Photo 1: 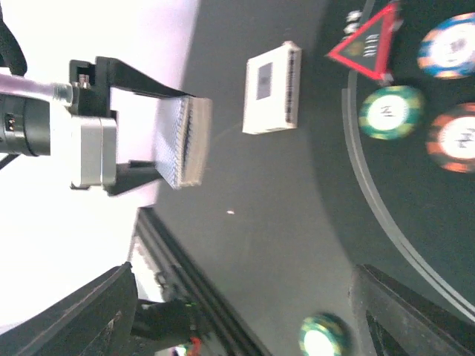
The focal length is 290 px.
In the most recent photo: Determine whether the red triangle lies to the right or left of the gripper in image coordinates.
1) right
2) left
1)
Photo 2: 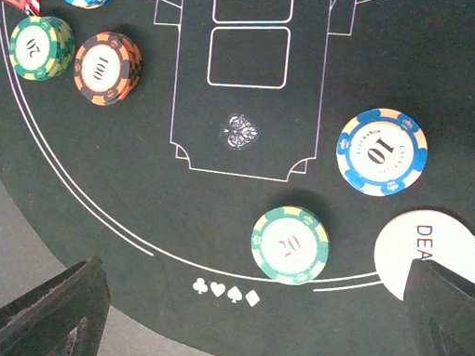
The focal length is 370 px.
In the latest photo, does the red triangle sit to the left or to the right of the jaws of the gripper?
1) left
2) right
1)
